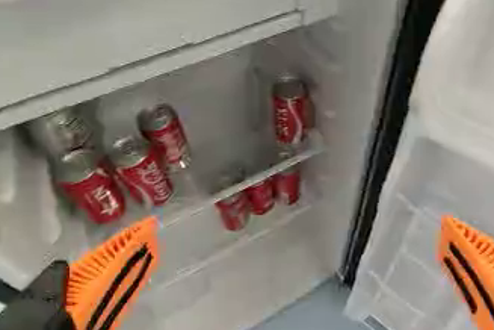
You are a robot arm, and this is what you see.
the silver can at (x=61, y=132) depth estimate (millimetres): 460
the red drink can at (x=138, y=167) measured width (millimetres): 51
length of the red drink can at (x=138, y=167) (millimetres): 105
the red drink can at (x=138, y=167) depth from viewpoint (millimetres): 463
